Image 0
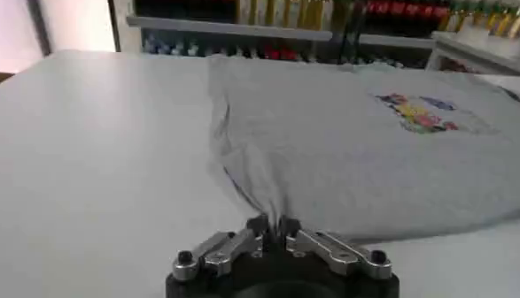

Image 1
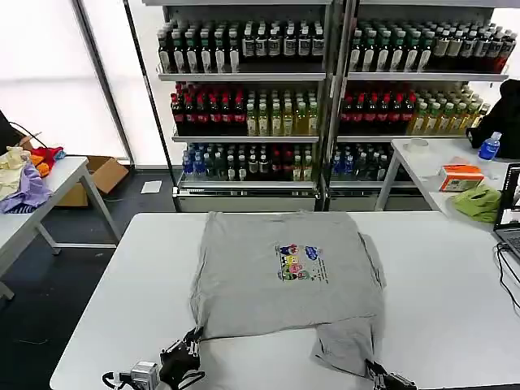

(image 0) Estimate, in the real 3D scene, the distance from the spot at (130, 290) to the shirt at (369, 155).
About 24.0 cm.
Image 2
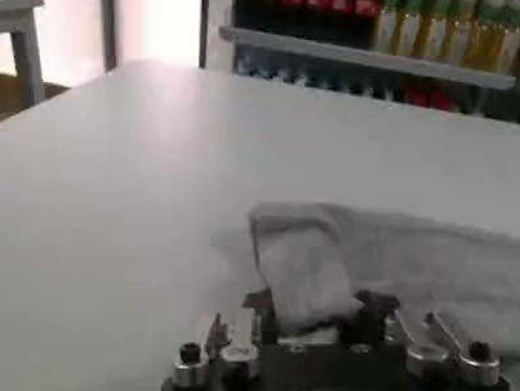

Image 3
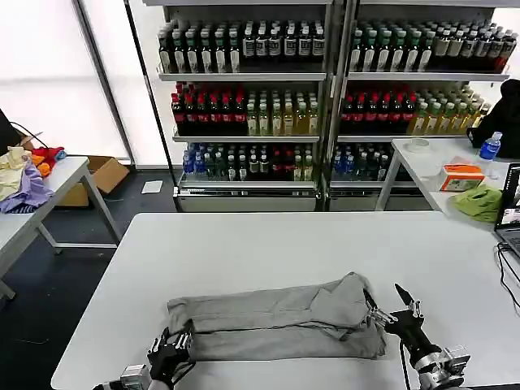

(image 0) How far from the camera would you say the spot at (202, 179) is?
25.3 cm.
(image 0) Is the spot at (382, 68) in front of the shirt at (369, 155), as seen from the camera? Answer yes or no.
No.
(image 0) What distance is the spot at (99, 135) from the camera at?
That's 29.0 cm.
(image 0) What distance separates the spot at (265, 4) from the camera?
I'd estimate 123.6 cm.
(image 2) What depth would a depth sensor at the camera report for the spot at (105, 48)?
About 204.2 cm.
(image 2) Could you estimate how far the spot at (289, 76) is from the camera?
The camera is 134.4 cm from the spot at (289, 76).
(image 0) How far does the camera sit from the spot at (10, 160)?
About 24.7 cm.
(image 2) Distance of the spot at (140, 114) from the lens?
Maybe 38.8 cm.
